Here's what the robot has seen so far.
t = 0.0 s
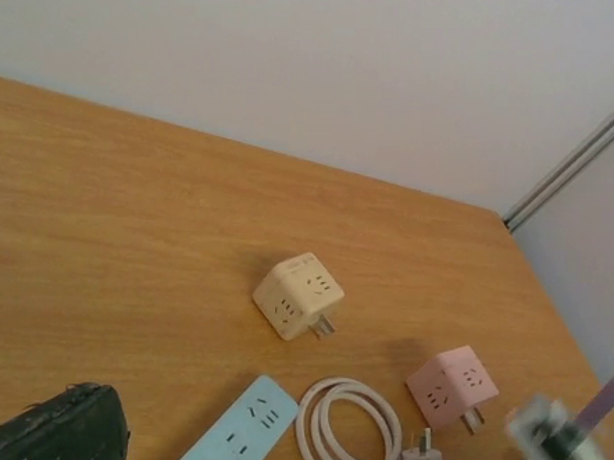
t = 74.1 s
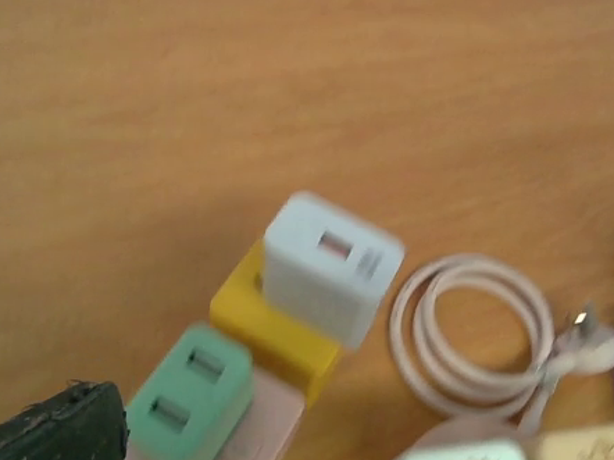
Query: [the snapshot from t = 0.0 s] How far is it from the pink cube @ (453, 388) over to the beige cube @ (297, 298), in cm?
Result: around 17.8cm
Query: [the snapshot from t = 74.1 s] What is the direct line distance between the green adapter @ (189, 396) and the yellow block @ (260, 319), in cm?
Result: around 6.7cm
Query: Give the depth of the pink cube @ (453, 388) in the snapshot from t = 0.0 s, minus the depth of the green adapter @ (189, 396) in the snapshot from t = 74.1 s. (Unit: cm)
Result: 36.1cm
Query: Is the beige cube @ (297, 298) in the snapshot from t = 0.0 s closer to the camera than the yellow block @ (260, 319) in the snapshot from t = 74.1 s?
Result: no
